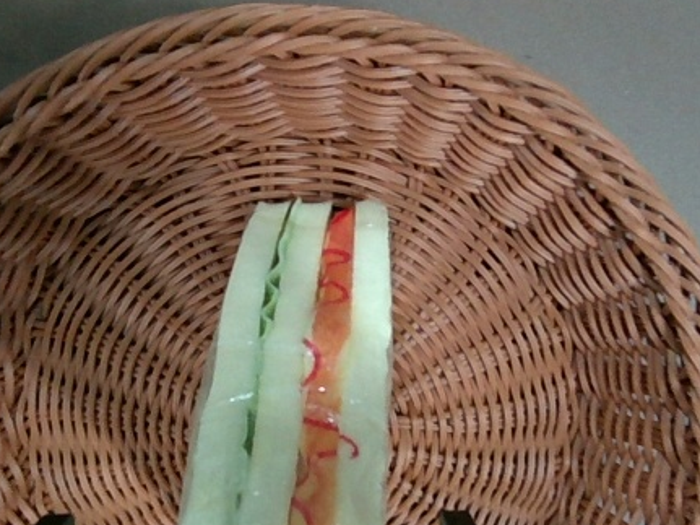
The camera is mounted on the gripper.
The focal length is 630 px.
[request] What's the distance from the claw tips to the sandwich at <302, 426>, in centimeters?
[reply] ~1.2 centimeters
